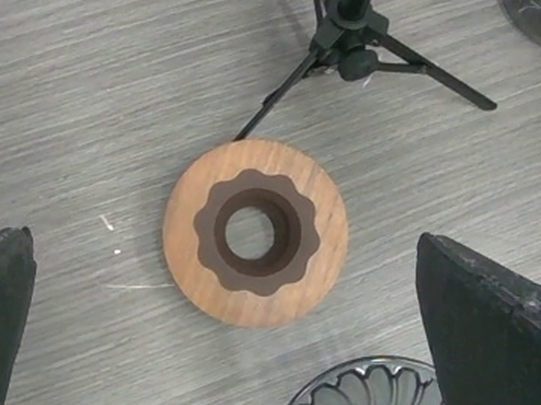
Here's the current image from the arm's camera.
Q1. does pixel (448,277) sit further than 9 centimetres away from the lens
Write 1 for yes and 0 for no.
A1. 1

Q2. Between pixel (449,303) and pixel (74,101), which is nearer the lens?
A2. Pixel (449,303)

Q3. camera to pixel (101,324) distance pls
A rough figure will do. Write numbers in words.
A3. Thirty-six centimetres

